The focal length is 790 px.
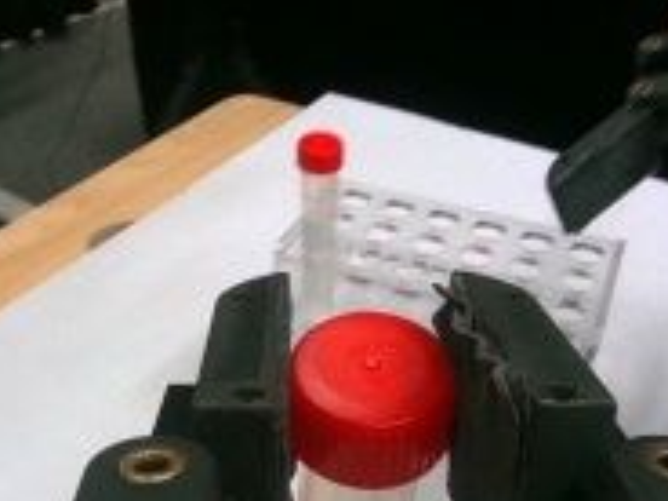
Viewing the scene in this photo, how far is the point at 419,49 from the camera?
125.7cm

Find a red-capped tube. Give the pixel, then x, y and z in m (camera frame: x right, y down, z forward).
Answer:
(361, 495), at (0.003, 0.029, 0.090)

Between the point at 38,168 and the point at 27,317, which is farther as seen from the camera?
the point at 38,168

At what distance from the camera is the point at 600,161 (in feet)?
0.84

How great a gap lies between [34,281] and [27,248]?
0.127 feet

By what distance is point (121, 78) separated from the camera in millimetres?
2284

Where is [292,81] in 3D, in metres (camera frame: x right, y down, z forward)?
(-0.083, -0.321, 1.545)

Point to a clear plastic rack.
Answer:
(470,252)

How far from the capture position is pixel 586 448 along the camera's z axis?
0.07 metres

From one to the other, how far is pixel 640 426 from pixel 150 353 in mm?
254

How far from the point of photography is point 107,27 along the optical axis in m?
2.63

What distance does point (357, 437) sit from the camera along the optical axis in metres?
0.09

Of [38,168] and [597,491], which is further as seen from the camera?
[38,168]

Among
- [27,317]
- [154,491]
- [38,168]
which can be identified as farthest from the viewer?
[38,168]

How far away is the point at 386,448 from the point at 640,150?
8.12 inches

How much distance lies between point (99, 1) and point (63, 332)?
2.59m

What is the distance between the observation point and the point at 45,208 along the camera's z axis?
58.1 cm

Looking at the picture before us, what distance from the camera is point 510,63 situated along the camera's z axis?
1132 mm

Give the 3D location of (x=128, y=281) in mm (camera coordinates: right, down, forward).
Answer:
(-126, 19, 478)
